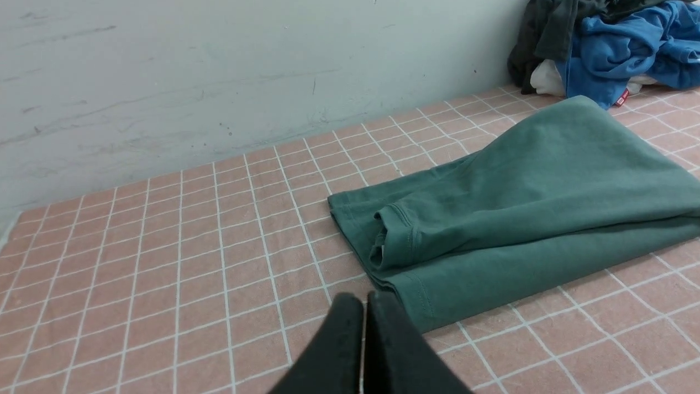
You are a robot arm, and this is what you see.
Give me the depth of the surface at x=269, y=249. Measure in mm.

560 mm

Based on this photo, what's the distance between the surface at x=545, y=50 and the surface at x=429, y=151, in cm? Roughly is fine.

23 cm

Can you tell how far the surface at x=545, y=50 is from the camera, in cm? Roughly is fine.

73 cm

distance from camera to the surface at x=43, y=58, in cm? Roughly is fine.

68 cm

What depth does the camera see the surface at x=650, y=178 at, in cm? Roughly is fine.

48 cm

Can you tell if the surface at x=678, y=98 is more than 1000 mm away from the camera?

no

